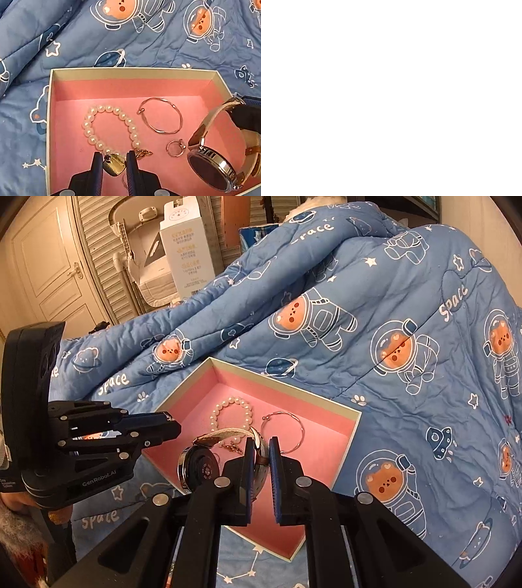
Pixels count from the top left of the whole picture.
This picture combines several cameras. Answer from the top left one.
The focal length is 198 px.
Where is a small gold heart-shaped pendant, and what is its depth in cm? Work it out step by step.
Position in the image: (115, 164)
Edges: (109, 174), (118, 154)
Size in pixels = sqrt((118 - 109)^2 + (174 - 154)^2) = 22 px
True size ≈ 1.4 cm
Depth = focal length * true size / size in pixels = 198 * 1.4 / 22 = 12.6 cm
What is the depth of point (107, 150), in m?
0.19
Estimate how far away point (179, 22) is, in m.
0.27
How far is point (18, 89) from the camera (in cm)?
21.3
